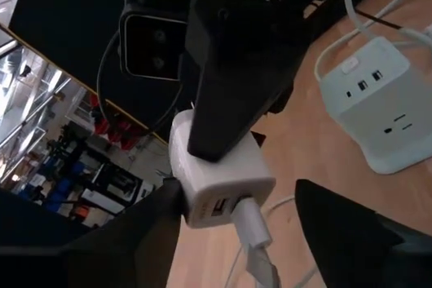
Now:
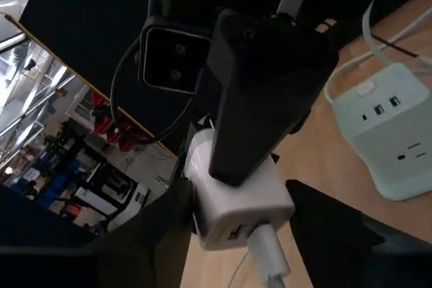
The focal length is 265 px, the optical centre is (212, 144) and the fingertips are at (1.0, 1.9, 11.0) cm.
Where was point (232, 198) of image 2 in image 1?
[212, 173]
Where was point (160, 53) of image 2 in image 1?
[139, 41]
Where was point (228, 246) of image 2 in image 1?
[214, 223]
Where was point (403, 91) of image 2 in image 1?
[384, 65]
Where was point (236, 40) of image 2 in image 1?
[211, 20]
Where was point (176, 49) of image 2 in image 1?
[156, 36]
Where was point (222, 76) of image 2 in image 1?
[199, 58]
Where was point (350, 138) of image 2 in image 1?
[336, 115]
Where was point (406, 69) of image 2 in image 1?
[388, 43]
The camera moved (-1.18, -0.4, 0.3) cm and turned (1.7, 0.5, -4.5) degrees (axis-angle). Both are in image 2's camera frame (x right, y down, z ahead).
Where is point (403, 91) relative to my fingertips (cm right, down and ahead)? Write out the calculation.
Same point in image 1: (384, 65)
Lens distortion: small
Corrected for the turn = (384, 65) rotated by (-1.7, -0.5, 4.5) degrees = (385, 87)
Parallax in x = 385 - 403 = -18 px
Pixels from centre = 385 - 212 = 173 px
Depth = (focal length × move right - pixels from centre × move ahead) / parallax = (265 × (-1.18) - 173 × 0.3) / (-18) = (-312.7 - 51.9) / (-18) = -364.6 / (-18) = 20.3 cm
Right of the camera ≈ 14.8 cm
Down from the camera ≈ -4.1 cm
From the fingertips = (right, down, depth) - fingertips = (14.8, -4.1, 20.3) - (1.0, 1.9, 11.0) = (13.8, -6.0, 9.3) cm
Would the fingertips close on that exact spot? no
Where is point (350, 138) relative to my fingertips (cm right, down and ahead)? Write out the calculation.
Same point in image 1: (336, 115)
Lens distortion: small
Corrected for the turn = (336, 115) rotated by (-1.7, -0.5, 4.5) degrees = (334, 133)
Parallax in x = 334 - 350 = -16 px
Pixels from centre = 334 - 212 = 122 px
Depth = (focal length × move right - pixels from centre × move ahead) / parallax = (265 × (-1.18) - 122 × 0.3) / (-16) = (-312.7 - 36.6) / (-16) = -349.3 / (-16) = 21.8 cm
Right of the camera = (x - centre x) × depth / focal length = (350 - 212) × 21.8 / 265 = 11.4 cm
Down from the camera = (y - centre y) × depth / focal length = (138 - 144) × 21.8 / 265 = -0.5 cm
From the fingertips = (right, down, depth) - fingertips = (11.4, -0.5, 21.8) - (1.0, 1.9, 11.0) = (10.4, -2.4, 10.8) cm
Would the fingertips close on that exact spot? no
